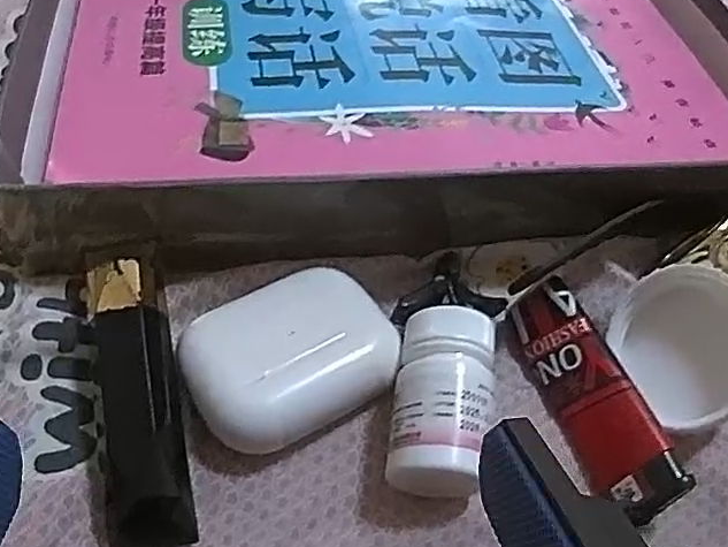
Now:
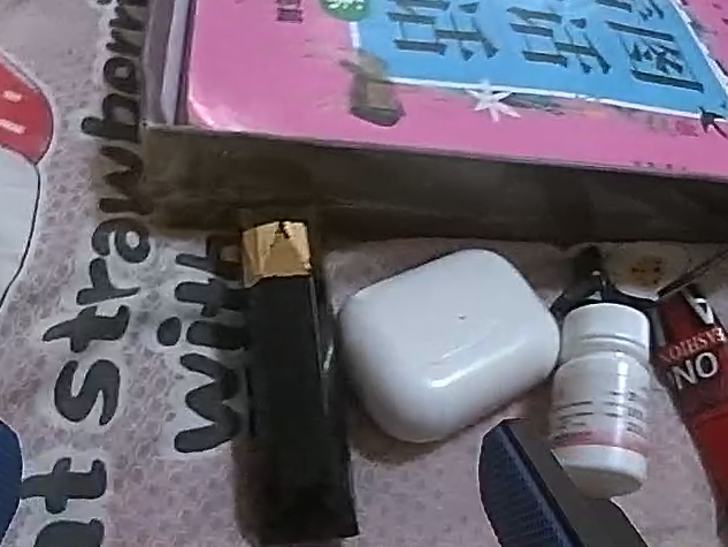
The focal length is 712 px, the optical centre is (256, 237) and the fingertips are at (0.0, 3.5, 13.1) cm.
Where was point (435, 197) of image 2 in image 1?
[285, 222]
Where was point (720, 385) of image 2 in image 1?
[585, 375]
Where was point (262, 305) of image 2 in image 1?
[100, 337]
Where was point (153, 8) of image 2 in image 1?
[9, 80]
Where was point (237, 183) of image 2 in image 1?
[83, 230]
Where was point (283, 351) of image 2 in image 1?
[115, 378]
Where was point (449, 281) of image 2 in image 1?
[287, 300]
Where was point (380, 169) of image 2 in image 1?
[230, 202]
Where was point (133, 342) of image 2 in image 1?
[0, 379]
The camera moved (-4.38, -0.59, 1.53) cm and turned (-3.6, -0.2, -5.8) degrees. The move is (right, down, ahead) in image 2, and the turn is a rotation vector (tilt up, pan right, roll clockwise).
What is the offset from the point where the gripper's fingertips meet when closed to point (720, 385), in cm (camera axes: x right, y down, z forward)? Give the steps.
Match in image 1: (585, 375)
Lens distortion: too large to triangulate
Depth ~ 17.1 cm
Right of the camera ~ 13.4 cm
Down from the camera ~ 4.3 cm
Offset = (right, down, depth) - fingertips = (13.4, 4.3, 17.1) - (0.0, 3.5, 13.1) = (13.4, 0.8, 4.0) cm
Would closing now pinch that exact spot? no
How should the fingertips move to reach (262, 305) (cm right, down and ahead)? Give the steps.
Match in image 1: (100, 337)
Lens distortion: small
With the camera's turn undone = (100, 337) rotated by (3.6, 0.2, 5.8) degrees = (97, 276)
Shift in x = 97 - 262 = -165 px
Pixels from centre = 97 - 256 = -159 px
Depth = (focal length * move right - pixels from centre * move ahead) / shift = (712 * (-4.38) - (-159) * 1.53) / (-165) = (-3118.56 - (-243.27)) / (-165) = -2875.29 / (-165) = 17.4 cm
Right of the camera = (x - centre x) * depth / focal length = (262 - 256) * 17.4 / 712 = 0.1 cm
Down from the camera = (y - centre y) * depth / focal length = (305 - 237) * 17.4 / 712 = 1.7 cm
Offset = (right, down, depth) - fingertips = (0.1, 1.7, 17.4) - (0.0, 3.5, 13.1) = (0.1, -1.8, 4.3) cm
Would closing now pinch that exact spot? no
